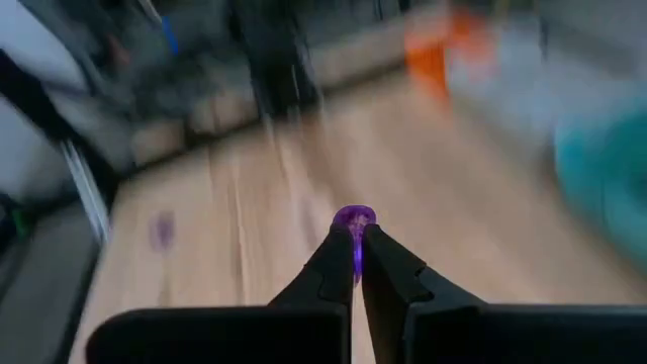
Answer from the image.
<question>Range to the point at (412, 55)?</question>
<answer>about 23.0 inches</answer>
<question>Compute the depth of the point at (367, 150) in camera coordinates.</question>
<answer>about 19.3 inches</answer>
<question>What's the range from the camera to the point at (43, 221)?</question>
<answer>about 23.4 inches</answer>
